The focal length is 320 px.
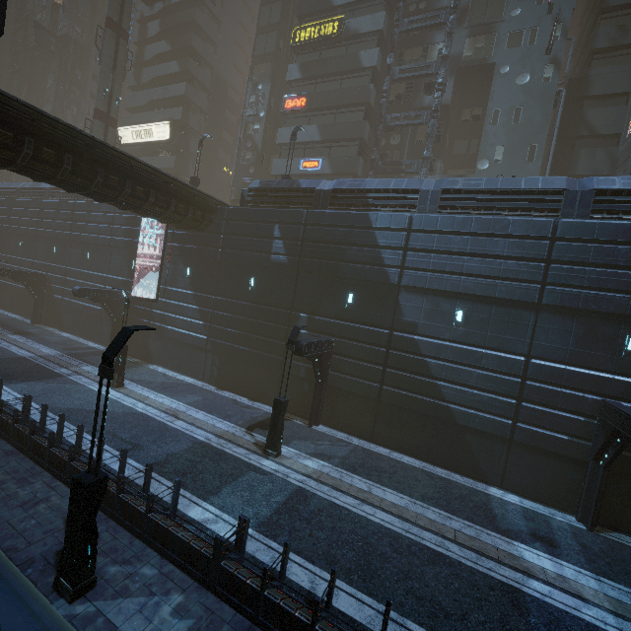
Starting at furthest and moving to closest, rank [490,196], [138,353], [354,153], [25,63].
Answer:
[25,63], [354,153], [138,353], [490,196]

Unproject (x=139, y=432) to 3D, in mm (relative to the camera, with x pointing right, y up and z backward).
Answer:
(-7570, -5025, -13570)

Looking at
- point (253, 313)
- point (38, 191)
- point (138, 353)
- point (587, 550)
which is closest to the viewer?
point (587, 550)

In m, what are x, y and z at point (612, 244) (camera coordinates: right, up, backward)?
(11.85, 2.85, -12.58)

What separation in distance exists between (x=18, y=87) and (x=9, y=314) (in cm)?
5376

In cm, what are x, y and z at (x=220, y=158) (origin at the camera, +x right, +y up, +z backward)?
(-1401, 2316, -4647)

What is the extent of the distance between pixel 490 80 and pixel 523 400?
2852 centimetres

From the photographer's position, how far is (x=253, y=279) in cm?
1983

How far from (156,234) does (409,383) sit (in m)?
20.8

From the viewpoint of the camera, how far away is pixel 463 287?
1466 centimetres

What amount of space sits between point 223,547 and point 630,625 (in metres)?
10.7

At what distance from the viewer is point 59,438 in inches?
410

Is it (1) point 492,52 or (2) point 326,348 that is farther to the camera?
(1) point 492,52

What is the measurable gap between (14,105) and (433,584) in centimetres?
2093

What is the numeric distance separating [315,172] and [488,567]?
2885 cm

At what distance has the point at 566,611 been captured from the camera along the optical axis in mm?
8227

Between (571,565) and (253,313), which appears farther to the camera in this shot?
(253,313)

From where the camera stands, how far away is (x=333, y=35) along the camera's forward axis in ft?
92.2

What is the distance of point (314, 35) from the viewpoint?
29062 mm

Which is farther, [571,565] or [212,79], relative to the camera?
[212,79]

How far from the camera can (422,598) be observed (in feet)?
25.9

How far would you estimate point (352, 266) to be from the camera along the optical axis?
1702 cm

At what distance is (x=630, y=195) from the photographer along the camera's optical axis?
41.7ft
